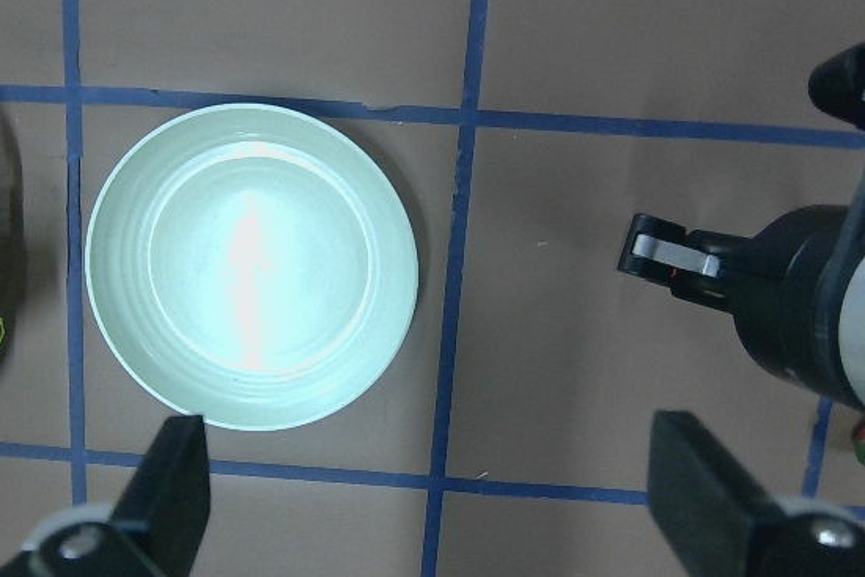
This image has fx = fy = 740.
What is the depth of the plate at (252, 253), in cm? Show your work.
Physical size ≈ 19.9 cm
Edges: (132, 148), (369, 385)
Size in the image = √((369 - 132)² + (385 - 148)²) = 335 px
Depth = focal length · physical size / size in the image = 740 · 19.9 / 335 = 44.0 cm
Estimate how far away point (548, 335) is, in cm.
46.2
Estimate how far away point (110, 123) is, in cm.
44.9
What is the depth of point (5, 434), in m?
0.492
